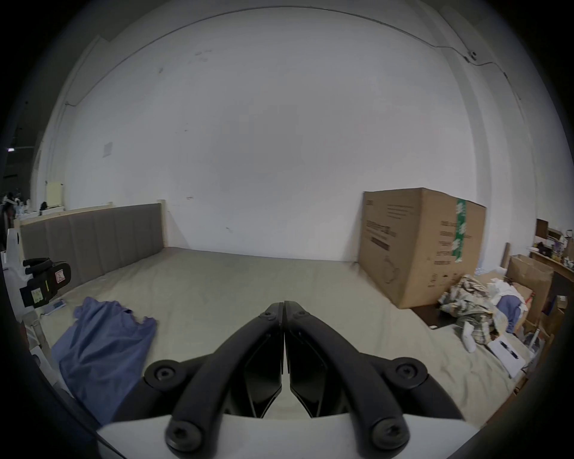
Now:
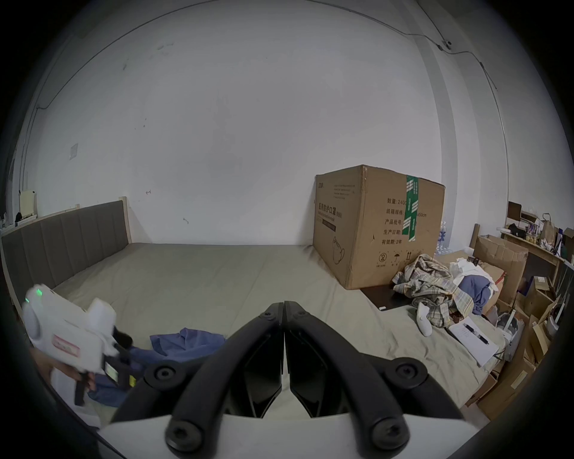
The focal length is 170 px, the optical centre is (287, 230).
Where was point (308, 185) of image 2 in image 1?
[355, 202]
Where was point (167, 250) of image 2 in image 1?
[208, 259]
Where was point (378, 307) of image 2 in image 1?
[429, 326]
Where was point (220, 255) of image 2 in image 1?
[266, 268]
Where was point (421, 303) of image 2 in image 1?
[466, 322]
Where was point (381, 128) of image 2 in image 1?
[423, 145]
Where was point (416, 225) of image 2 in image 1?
[463, 247]
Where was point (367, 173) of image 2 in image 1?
[426, 196]
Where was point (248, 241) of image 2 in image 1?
[293, 254]
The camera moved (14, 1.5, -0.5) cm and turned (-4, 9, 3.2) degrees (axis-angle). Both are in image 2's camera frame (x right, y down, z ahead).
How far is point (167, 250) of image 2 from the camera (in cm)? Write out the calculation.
Same point in image 1: (208, 259)
Lens distortion: too large to triangulate
Depth by eye ≈ 94.4 cm
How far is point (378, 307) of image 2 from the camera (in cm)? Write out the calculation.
Same point in image 1: (429, 326)
Lens distortion: too large to triangulate
Depth by eye ≈ 52.4 cm
